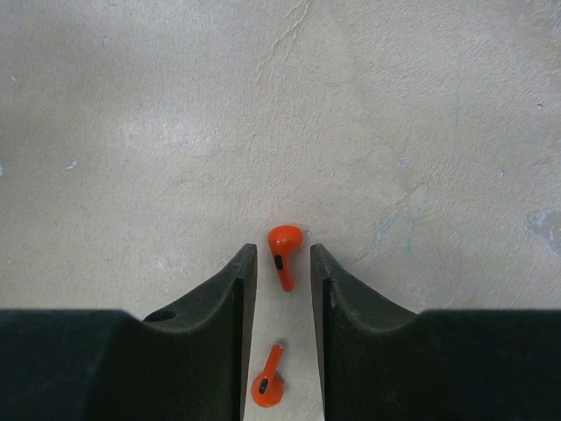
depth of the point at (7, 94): 0.16 metres.
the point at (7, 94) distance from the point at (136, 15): 0.07 metres.
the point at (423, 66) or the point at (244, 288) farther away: The point at (423, 66).
